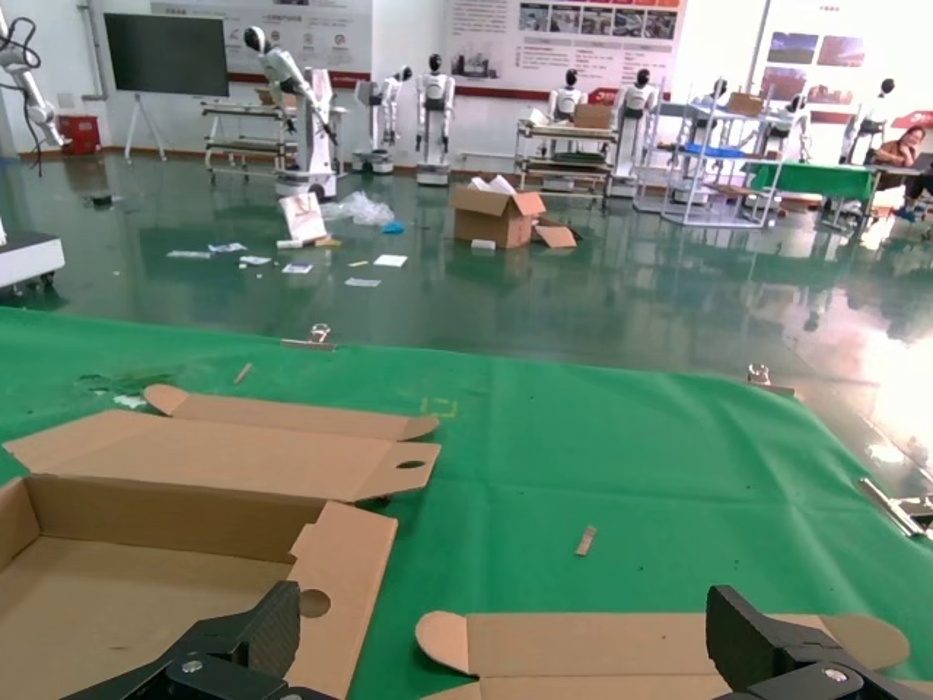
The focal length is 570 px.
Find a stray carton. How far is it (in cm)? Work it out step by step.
Position in the image: (497, 218)
Edge pixels: (455, 214), (531, 221)
Apparent span = √((531 − 455)² + (221 − 214)²) = 76 px
True span ≈ 55.4 cm
Distance from the camera = focal length × true span ÷ apparent span = 570 × 55.4 ÷ 76 = 415.5 cm
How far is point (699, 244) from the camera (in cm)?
460.2
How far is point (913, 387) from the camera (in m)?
2.61
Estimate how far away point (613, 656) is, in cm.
34.9
